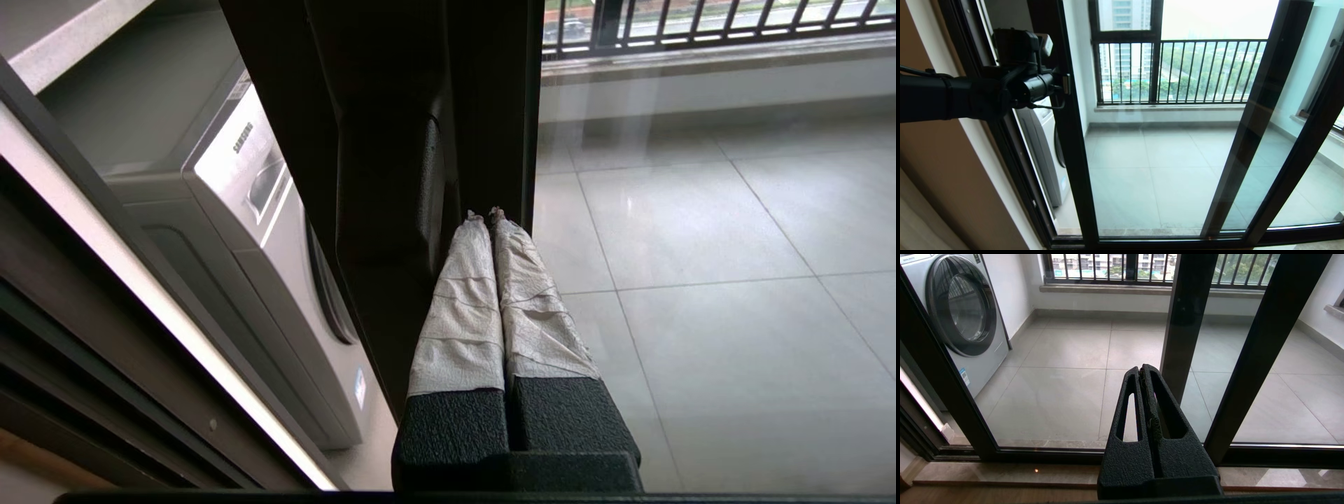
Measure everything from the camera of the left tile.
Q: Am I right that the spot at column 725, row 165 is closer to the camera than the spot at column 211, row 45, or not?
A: No
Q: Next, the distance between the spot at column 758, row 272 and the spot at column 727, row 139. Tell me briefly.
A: 0.61 meters
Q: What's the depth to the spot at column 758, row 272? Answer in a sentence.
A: I'd estimate 1.34 meters.
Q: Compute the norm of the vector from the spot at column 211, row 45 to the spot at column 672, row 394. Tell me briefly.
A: Looks like 1.25 meters.
